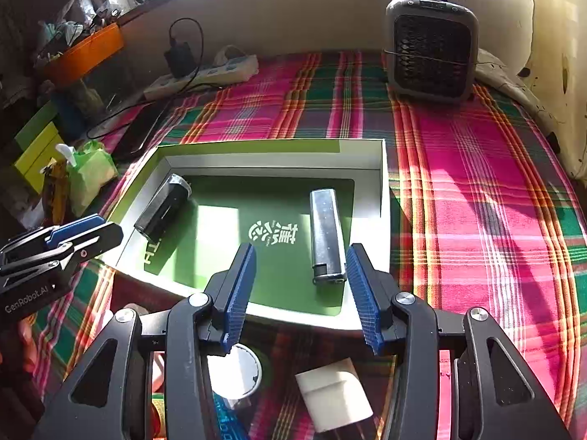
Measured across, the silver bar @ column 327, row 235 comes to 2.0 cm.
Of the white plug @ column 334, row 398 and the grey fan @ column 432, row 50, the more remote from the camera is the grey fan.
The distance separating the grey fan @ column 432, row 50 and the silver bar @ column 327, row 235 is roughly 24.5 cm.
